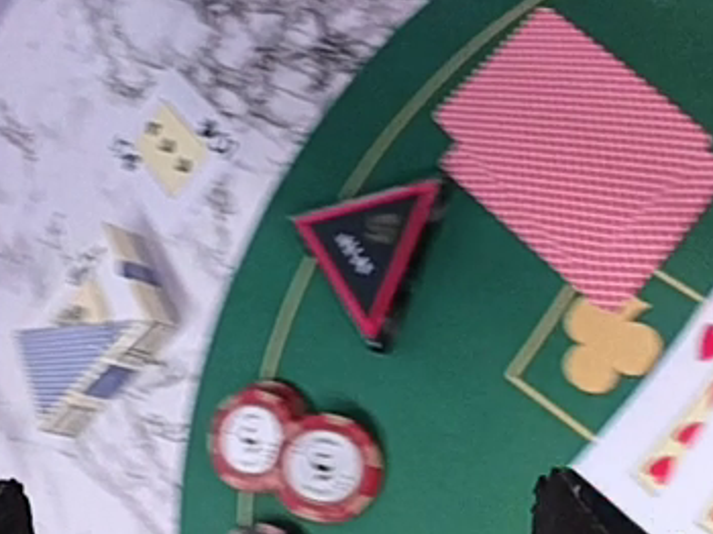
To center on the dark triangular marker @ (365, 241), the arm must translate right.
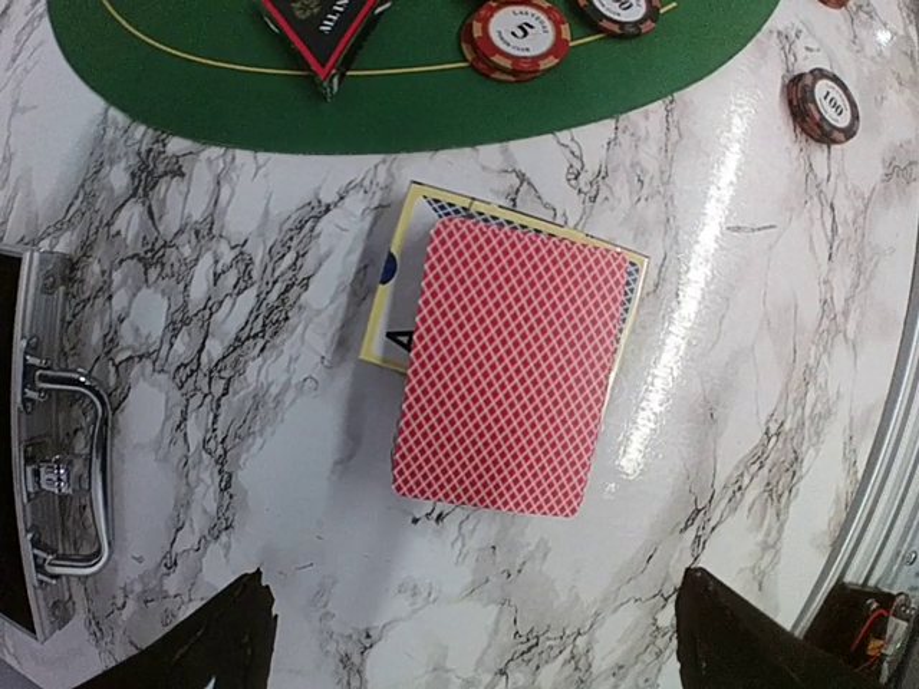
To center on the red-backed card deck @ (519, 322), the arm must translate right.
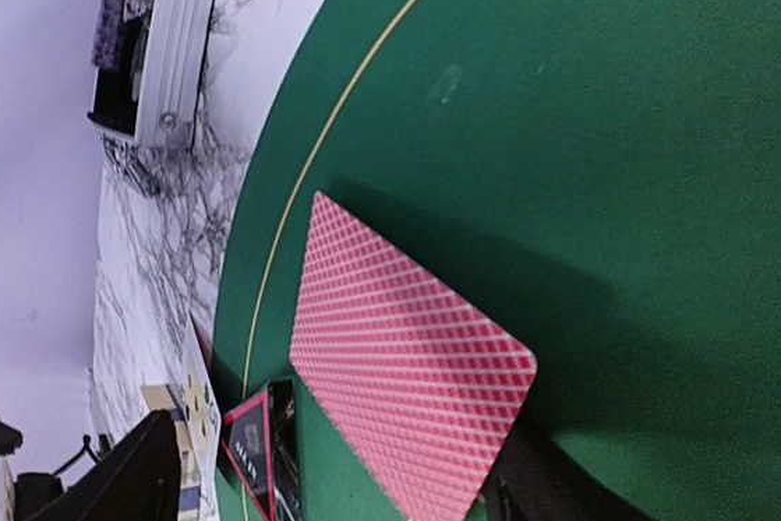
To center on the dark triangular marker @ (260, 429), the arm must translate left.
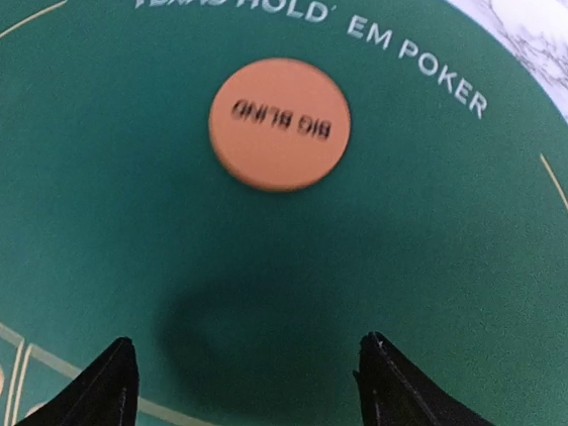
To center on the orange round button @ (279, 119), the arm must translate right.
